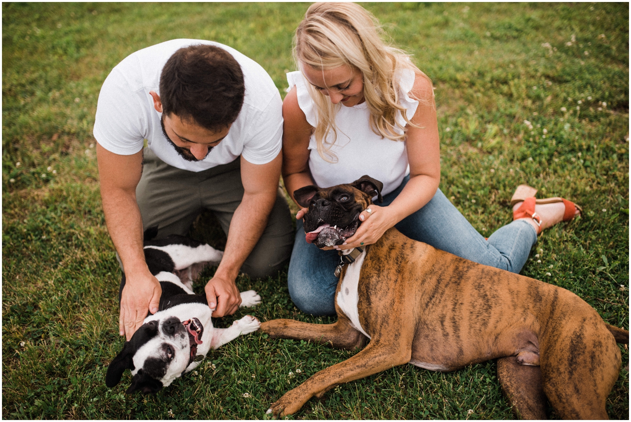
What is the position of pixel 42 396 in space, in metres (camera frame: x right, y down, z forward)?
(-2.03, 1.38, 3.01)

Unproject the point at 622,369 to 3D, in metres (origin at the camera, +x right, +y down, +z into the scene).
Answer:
(2.14, 1.11, 2.81)

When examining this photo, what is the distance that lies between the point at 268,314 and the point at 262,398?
791 mm

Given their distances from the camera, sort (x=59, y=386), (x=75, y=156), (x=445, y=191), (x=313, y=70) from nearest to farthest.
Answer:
(x=313, y=70), (x=59, y=386), (x=445, y=191), (x=75, y=156)

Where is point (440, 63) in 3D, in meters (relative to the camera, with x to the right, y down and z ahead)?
(2.02, -2.38, 6.54)

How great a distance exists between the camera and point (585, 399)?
7.81ft

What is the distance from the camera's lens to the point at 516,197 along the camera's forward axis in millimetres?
4234

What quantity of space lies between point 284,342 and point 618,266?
9.83ft

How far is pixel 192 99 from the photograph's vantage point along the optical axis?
235 centimetres

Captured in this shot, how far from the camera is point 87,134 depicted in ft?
19.3

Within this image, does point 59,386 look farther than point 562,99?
No

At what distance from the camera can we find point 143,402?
117 inches

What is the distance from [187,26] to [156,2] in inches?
96.8

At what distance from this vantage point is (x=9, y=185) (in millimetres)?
5145

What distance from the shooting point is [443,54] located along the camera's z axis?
271 inches

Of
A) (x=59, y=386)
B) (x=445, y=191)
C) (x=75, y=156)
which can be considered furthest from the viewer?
(x=75, y=156)

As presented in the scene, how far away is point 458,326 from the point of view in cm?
286

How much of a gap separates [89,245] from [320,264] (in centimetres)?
253

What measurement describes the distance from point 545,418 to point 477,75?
5.10 meters

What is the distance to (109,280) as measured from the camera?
3.86 metres

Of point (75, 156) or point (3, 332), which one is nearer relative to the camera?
point (3, 332)

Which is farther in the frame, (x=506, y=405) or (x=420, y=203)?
(x=420, y=203)

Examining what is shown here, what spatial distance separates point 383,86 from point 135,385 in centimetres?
270
